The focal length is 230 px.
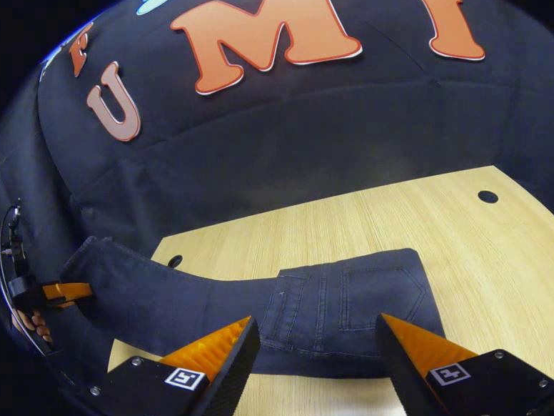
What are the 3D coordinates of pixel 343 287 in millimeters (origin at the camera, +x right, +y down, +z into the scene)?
(104, 144, 334)

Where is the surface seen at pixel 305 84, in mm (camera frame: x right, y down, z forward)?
(46, -284, 400)

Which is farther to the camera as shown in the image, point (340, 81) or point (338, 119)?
point (338, 119)

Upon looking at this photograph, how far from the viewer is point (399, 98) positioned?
1.253 feet

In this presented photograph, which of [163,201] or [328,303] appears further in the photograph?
[163,201]

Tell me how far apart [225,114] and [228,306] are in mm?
451

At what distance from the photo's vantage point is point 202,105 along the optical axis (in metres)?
0.456

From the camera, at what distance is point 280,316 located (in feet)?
1.083

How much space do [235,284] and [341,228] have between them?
0.263m

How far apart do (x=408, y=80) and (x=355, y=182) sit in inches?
12.61

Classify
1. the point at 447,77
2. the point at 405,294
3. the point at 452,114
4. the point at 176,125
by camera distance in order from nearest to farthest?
the point at 405,294 → the point at 447,77 → the point at 452,114 → the point at 176,125

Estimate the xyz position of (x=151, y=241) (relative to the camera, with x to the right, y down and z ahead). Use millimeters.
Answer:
(-535, 144, 858)

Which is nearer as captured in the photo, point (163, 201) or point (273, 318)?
point (273, 318)

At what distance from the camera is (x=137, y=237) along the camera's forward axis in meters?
0.855

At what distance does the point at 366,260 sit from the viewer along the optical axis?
0.364m

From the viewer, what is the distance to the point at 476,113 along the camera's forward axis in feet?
1.145

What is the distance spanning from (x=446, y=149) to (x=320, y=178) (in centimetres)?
34.3

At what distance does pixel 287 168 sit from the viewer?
0.554m

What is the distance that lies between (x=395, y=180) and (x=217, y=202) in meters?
0.503

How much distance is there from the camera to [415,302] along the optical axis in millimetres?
250

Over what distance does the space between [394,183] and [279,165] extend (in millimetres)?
305

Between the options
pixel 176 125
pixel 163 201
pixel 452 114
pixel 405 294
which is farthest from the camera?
pixel 163 201

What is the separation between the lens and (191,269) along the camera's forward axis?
0.560m
